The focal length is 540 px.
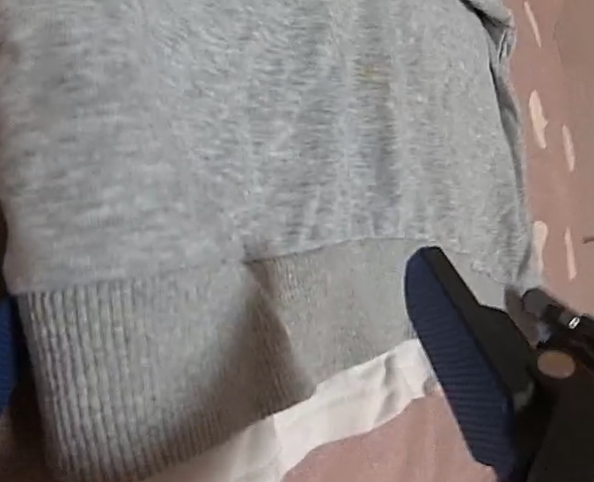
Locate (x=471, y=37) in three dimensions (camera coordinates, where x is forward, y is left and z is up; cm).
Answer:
(37.9, -13.7, 14.9)

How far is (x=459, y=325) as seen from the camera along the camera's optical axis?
99 millimetres

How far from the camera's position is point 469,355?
94mm

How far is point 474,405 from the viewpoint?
0.300 feet

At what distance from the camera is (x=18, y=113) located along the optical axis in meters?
0.110

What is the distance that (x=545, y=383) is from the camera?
0.266ft

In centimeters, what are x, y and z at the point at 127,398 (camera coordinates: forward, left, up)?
(11.8, 3.8, -3.8)

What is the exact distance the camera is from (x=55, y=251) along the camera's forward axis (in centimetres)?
11.0

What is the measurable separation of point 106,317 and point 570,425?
0.095 m

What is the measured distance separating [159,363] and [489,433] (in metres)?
0.075

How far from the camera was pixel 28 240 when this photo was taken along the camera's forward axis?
108 millimetres

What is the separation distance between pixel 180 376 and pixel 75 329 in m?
0.029

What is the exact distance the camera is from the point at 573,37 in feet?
3.654

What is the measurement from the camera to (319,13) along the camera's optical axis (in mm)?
227

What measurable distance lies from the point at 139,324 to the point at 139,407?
20 millimetres

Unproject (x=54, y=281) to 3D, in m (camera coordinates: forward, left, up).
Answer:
(0.109, 0.052, -0.010)
